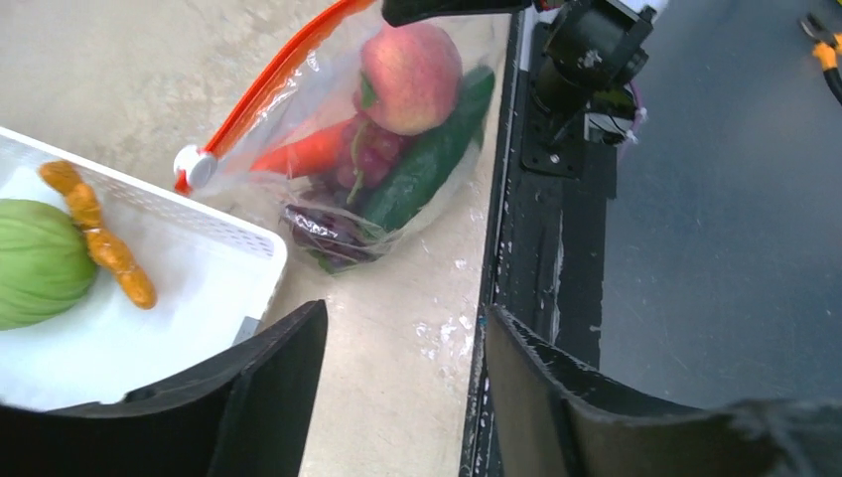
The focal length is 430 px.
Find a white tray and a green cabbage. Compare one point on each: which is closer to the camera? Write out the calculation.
White tray: pixel (109, 347), depth ≈ 36.4 cm
Green cabbage: pixel (48, 267), depth ≈ 31.1 cm
Depths: 31.1 < 36.4
Answer: green cabbage
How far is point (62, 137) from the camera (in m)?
0.410
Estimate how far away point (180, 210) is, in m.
0.349
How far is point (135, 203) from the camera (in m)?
0.381
